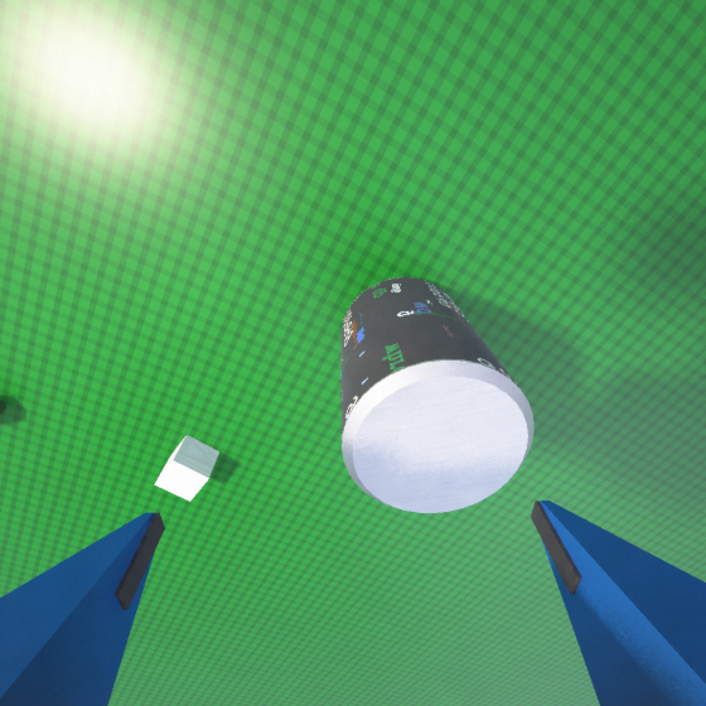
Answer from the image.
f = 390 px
<question>The gripper should point straight at the can. How far must it move in each in-plane direction (metres)?</question>
<answer>Right: 0.028 meters, then up: 0.005 meters</answer>
<question>How far does the hand need to go straight ahead to be even with the block (metres)?</question>
<answer>0.123 meters</answer>
<question>What move in the gripper's own frame would carry the fingertips to pixel (82, 212) (metres)?</question>
<answer>Left: 0.139 meters, then up: 0.053 meters, then forward: 0.152 meters</answer>
<question>From fingertips to pixel (288, 192), what's the distance (metres)?</question>
<answer>0.168 meters</answer>
<question>Please report the left/right offset of the block from the gripper. Measure in metres.</question>
<answer>Left: 0.104 meters</answer>
